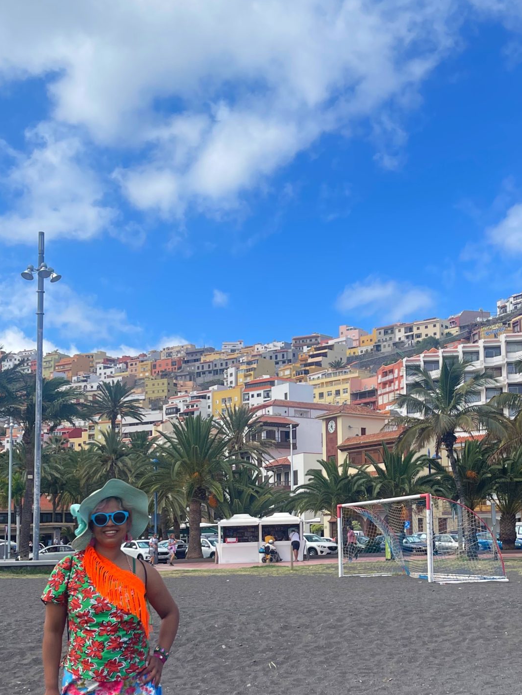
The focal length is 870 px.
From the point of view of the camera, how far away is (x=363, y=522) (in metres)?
28.8

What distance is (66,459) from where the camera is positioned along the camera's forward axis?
64.9 meters

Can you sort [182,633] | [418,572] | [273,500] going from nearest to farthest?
1. [182,633]
2. [418,572]
3. [273,500]

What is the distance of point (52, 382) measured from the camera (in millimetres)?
45105

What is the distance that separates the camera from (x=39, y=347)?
30634 mm

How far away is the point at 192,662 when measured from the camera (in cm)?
920

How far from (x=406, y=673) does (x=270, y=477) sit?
224 ft

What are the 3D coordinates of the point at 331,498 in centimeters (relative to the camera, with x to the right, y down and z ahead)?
(368, 788, 4452)

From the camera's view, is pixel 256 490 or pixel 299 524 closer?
pixel 299 524

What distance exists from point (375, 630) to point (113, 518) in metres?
8.39

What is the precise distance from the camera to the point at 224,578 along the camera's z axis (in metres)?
23.6

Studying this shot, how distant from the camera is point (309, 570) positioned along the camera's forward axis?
27272 millimetres

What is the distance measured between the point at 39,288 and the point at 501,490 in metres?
22.7

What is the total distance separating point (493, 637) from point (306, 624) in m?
2.55

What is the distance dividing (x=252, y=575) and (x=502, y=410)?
1706cm

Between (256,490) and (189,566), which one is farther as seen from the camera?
(256,490)

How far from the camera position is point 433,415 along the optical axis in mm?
38098

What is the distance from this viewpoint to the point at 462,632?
10.9 meters

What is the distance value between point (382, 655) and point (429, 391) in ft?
97.2

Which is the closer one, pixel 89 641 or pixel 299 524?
pixel 89 641

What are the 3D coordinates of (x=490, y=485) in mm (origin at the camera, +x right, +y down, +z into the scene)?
(10480, 6318, 38640)

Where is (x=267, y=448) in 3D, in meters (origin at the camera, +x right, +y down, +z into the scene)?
(0.57, 8.52, 72.51)

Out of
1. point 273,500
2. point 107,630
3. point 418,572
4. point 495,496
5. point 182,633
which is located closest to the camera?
point 107,630
